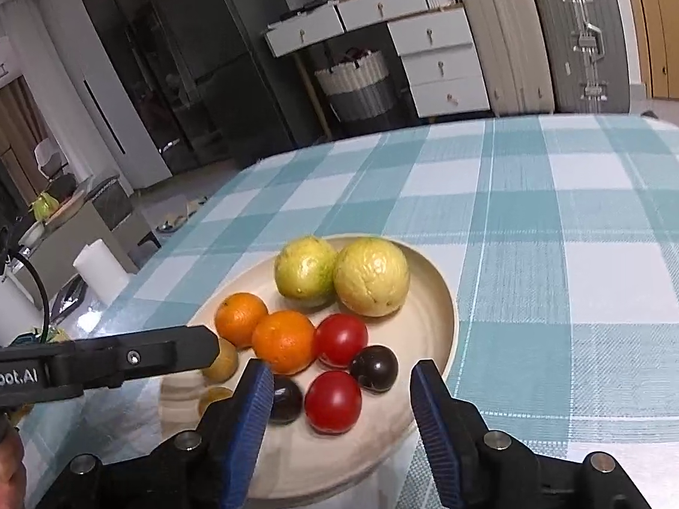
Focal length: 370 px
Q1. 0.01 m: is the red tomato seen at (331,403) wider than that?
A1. yes

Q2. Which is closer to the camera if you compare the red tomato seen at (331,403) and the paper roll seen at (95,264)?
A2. red tomato

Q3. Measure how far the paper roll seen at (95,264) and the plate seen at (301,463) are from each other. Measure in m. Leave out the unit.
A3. 0.561

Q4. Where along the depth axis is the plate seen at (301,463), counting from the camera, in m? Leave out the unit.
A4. 0.176

